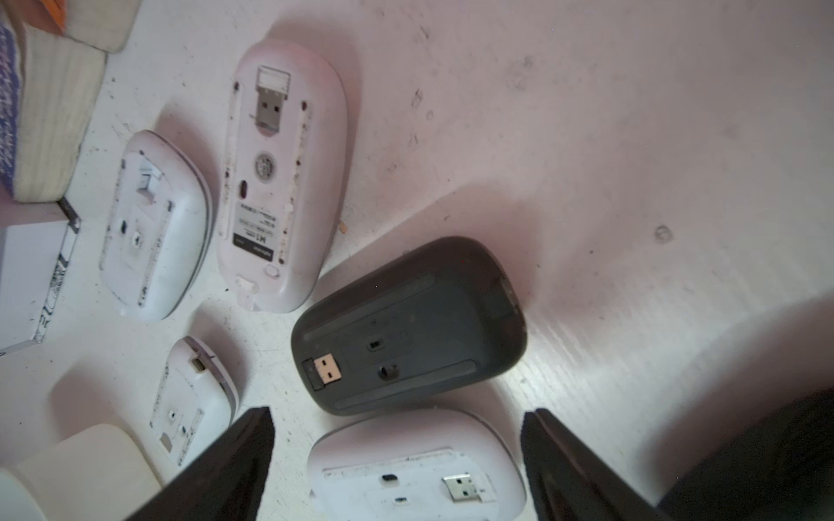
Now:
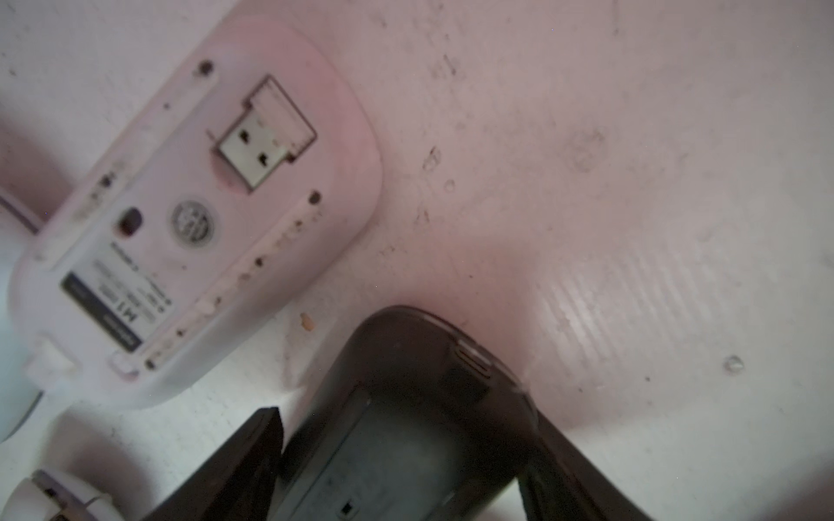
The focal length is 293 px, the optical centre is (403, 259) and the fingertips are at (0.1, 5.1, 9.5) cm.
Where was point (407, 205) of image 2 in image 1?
[403, 133]
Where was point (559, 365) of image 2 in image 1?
[519, 245]
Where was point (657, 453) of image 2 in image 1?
[609, 320]
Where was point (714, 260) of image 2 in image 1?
[630, 144]
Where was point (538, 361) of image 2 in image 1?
[504, 244]
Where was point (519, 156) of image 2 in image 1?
[475, 86]
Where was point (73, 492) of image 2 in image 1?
[204, 349]
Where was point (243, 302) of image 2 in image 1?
[304, 195]
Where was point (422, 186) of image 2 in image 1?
[412, 118]
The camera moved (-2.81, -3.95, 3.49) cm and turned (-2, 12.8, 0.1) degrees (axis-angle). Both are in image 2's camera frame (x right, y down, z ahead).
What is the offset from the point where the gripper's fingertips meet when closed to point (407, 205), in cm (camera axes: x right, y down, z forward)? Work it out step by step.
Same point in image 1: (403, 133)
Lens distortion: small, but non-square pixels can throw off triangulation
Estimated depth: about 8.4 cm
Right of the camera = (x - centre x) * depth / focal length = (407 - 403) * 8.4 / 293 = 0.1 cm
Down from the camera = (y - centre y) * depth / focal length = (205 - 259) * 8.4 / 293 = -1.5 cm
Offset = (right, down, depth) - fingertips = (0.1, -1.5, 8.4) - (0.1, 5.1, 9.5) = (0.0, -6.6, -1.1) cm
If I closed now, would that point be between the fingertips? no
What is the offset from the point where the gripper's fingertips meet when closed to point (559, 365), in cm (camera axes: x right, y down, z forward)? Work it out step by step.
Same point in image 1: (519, 245)
Lens distortion: small
Without the rotation = (519, 245) rotated by (2, -12.8, -0.1) degrees = (448, 236)
Parallax in y = 236 - 365 = -129 px
Pixels from centre = 236 - 259 = -23 px
Depth = (focal length * move down - pixels from centre * move ahead) / parallax = (293 * (-3.95) - (-23) * 3.49) / (-129) = (-1157.35 - (-80.27)) / (-129) = -1077.08 / (-129) = 8.3 cm
Right of the camera: about 4.5 cm
Down from the camera: about 2.8 cm
Offset = (right, down, depth) - fingertips = (4.5, 2.8, 8.3) - (0.1, 5.1, 9.5) = (4.4, -2.3, -1.2) cm
If I closed now, would that point be between the fingertips? no
